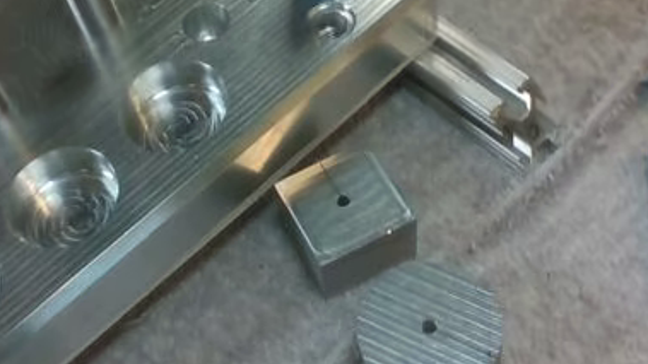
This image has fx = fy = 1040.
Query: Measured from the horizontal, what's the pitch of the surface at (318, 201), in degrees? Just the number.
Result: 2
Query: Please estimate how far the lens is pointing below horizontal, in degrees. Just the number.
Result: 58
